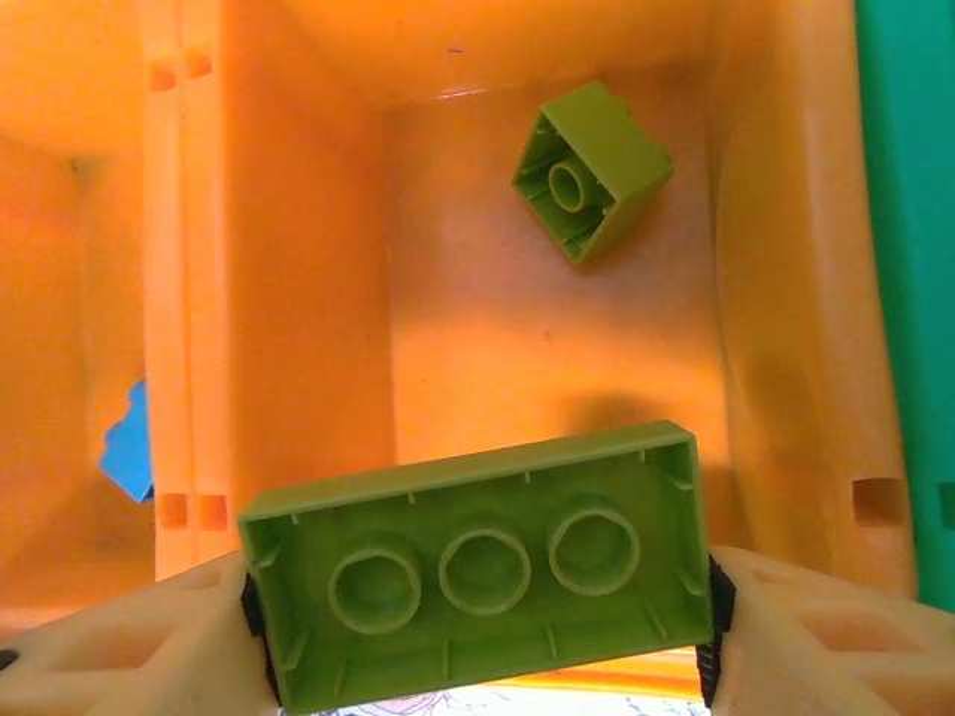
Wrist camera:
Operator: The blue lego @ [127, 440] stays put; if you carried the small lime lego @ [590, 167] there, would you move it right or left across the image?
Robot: left
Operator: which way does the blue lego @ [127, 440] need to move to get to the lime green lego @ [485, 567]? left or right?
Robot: right
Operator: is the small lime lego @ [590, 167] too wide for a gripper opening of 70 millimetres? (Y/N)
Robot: N
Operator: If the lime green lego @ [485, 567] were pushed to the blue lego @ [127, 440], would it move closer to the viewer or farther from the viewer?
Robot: farther
